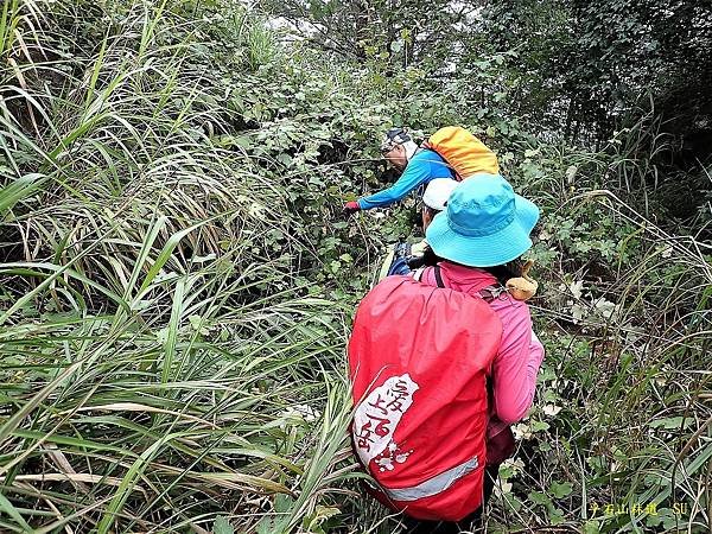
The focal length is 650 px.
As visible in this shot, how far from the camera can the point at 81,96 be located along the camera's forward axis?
3031 millimetres

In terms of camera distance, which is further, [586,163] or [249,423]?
[586,163]

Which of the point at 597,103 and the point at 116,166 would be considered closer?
the point at 116,166

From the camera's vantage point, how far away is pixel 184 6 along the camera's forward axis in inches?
166

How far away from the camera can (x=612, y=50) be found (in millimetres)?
4578

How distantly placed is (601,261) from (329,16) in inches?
228

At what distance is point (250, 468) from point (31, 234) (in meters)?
1.35

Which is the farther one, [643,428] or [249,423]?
[643,428]

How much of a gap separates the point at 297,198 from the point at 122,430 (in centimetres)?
220

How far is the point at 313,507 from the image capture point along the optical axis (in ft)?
4.74

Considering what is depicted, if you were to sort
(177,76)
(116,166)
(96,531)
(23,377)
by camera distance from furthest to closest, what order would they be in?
(177,76) → (116,166) → (23,377) → (96,531)

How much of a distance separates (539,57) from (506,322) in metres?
4.53

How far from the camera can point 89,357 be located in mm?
1364

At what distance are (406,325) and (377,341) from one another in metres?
0.08

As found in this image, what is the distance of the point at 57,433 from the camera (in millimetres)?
1344

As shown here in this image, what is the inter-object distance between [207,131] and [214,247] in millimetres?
970

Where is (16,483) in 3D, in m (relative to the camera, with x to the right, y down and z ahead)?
(-0.65, 0.41, 1.25)

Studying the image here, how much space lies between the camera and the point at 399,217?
3.87 m

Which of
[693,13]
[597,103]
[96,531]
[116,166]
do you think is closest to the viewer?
[96,531]

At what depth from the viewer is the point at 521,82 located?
18.0 feet

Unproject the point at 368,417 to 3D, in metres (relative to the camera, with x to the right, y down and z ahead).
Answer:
(0.03, 0.36, 1.55)

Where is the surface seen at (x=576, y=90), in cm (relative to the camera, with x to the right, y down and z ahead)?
(179, -144, 532)

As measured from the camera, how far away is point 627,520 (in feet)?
5.71
